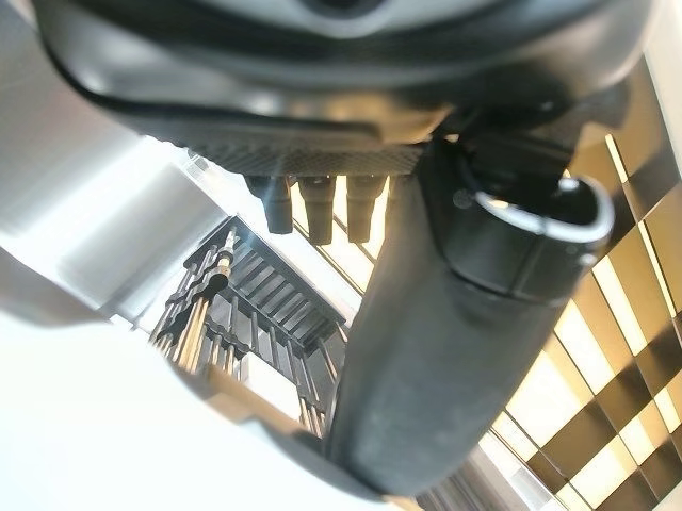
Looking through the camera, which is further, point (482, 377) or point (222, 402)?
point (222, 402)

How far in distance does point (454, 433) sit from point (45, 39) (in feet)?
0.320

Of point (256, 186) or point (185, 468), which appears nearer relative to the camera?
point (185, 468)

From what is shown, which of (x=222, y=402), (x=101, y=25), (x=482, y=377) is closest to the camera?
(x=101, y=25)

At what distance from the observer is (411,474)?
0.084 metres

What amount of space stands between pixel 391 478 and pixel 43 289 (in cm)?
10.3

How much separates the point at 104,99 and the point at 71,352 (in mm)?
49

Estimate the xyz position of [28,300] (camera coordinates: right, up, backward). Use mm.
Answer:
(-72, -7, -72)

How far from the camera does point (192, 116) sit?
0.051m

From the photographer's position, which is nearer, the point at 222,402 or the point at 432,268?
the point at 432,268

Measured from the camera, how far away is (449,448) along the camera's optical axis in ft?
0.250

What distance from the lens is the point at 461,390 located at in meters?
0.064

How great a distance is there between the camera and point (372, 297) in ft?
0.224

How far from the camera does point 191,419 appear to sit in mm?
73

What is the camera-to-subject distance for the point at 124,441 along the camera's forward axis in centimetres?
5.8

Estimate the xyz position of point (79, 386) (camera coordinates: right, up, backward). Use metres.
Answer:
(-0.050, -0.022, -0.059)

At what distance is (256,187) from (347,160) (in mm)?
50

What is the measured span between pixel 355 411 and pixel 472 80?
0.073m

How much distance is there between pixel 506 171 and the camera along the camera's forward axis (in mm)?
58

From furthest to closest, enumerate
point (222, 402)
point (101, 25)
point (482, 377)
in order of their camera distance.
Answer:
point (222, 402), point (482, 377), point (101, 25)

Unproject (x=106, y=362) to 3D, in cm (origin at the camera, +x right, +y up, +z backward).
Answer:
(-5.2, -2.0, -6.9)

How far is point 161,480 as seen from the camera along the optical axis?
0.057 m

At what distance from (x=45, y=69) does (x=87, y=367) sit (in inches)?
17.36
